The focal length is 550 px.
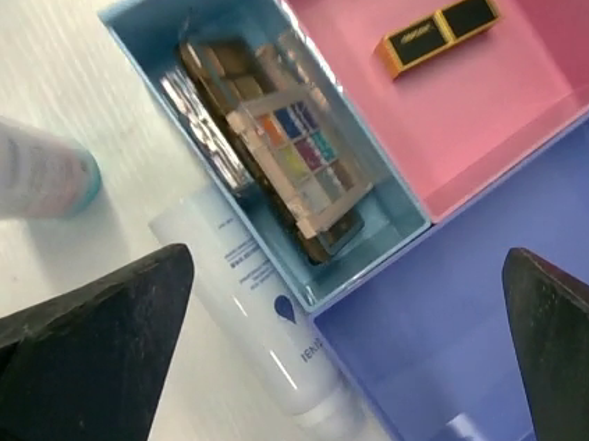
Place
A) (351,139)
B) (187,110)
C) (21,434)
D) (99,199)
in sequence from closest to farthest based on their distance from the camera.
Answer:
(21,434) < (187,110) < (351,139) < (99,199)

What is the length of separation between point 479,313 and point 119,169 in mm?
233

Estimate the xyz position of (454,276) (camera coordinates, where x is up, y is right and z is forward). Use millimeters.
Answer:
(-35, 100, 334)

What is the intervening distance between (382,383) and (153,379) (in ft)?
0.746

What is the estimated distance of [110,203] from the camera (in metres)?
0.325

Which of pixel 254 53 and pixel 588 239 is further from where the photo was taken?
pixel 588 239

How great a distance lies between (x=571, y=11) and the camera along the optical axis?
0.290 m

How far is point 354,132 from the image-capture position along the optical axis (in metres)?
0.276

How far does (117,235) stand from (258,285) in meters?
0.093

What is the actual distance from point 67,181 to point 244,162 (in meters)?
0.086

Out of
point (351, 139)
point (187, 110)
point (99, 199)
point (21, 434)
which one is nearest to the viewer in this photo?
point (21, 434)

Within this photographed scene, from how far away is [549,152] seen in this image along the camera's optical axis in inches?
13.29

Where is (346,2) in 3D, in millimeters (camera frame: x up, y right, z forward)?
(134, 31, 327)

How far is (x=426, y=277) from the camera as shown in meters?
0.333

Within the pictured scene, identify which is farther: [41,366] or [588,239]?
[588,239]

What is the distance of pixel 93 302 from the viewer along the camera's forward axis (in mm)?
108

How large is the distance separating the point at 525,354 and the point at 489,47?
0.262 meters

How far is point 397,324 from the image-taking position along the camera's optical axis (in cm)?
33.2

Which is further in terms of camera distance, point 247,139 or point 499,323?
point 499,323

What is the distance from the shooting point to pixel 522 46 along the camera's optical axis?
0.334 m

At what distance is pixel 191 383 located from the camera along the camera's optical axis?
0.329 metres

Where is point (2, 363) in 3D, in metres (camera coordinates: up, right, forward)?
(-0.019, -0.040, 0.081)

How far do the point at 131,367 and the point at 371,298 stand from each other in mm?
226
